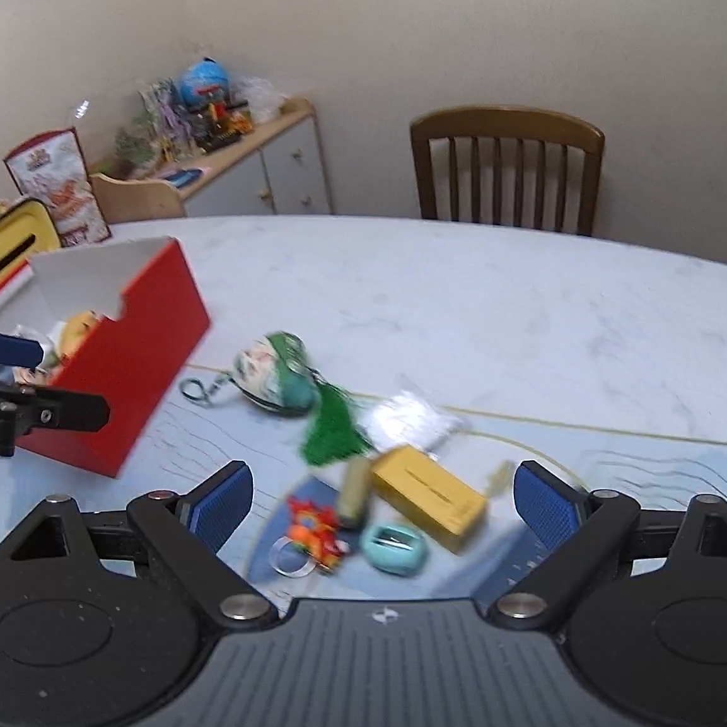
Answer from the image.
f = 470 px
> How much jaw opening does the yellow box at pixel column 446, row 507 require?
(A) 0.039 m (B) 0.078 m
(A) 0.039 m
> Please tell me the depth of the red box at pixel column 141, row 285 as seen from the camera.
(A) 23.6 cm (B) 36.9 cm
(B) 36.9 cm
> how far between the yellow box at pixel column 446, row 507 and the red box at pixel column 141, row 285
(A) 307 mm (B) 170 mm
(A) 307 mm
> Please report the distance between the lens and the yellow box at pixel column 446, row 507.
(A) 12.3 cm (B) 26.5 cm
(B) 26.5 cm
